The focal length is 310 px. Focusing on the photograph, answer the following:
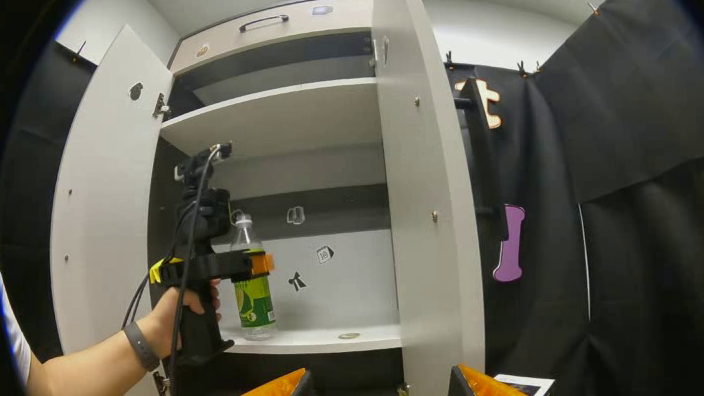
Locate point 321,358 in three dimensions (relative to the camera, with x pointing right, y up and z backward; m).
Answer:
(-0.078, -0.412, -0.606)

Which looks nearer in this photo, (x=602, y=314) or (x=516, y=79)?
(x=602, y=314)

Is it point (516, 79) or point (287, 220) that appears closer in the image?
point (287, 220)

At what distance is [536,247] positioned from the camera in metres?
0.88

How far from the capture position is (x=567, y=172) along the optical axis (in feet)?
3.09

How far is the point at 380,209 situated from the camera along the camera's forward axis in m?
0.74

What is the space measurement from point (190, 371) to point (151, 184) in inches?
18.55

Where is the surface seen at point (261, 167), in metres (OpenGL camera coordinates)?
(-0.246, 0.105, -0.804)

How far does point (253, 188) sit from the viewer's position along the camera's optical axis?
79.2cm

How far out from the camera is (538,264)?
2.835 ft

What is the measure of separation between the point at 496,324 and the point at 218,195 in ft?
3.03

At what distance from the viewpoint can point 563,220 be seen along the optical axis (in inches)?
35.27

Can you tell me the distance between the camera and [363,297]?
69.2 centimetres

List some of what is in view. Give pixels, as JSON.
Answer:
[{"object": "cabinet", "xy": [274, 119]}]

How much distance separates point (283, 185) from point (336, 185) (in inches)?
5.52

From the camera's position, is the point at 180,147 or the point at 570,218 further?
the point at 570,218

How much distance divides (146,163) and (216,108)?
0.638ft

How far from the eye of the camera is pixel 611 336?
64.9 cm
